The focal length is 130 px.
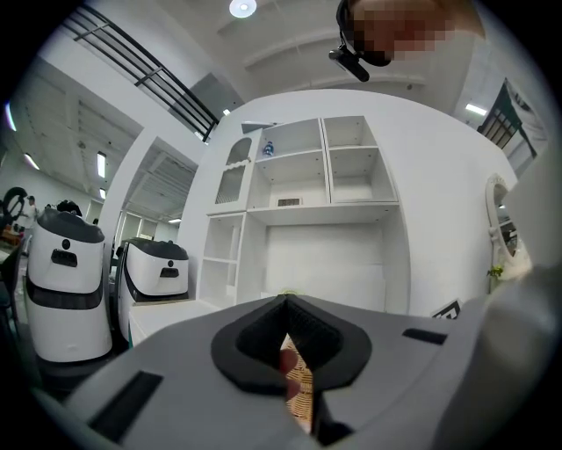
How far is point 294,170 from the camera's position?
77.6 centimetres

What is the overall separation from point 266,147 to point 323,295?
97.4cm

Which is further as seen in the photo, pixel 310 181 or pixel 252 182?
pixel 310 181

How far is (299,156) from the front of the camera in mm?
664

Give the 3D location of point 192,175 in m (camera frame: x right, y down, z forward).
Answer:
(-1.818, -1.027, 2.301)

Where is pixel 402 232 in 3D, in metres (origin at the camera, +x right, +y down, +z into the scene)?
(0.473, 0.026, 0.416)

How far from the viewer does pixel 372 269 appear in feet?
1.98

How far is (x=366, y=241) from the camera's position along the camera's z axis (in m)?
0.66

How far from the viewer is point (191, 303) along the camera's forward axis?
22.30 inches

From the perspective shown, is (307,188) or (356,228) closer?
(356,228)

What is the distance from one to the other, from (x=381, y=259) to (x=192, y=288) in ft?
5.20

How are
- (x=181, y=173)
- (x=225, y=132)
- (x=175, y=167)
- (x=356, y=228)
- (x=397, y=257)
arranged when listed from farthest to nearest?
(x=181, y=173)
(x=175, y=167)
(x=225, y=132)
(x=356, y=228)
(x=397, y=257)

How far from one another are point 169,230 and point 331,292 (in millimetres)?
7273

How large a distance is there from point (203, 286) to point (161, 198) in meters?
4.37

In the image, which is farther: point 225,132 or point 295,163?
point 225,132

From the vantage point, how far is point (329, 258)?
28.01 inches

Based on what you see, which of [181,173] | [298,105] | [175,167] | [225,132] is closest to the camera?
[298,105]

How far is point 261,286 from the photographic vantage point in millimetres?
749

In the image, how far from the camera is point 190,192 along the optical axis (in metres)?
1.64

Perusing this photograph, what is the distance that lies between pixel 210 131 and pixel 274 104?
4.657ft

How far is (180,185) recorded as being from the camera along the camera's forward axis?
8.758 feet

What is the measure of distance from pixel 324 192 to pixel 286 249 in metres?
0.43

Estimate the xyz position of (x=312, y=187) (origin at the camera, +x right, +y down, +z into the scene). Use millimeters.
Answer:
(194, -248, 831)
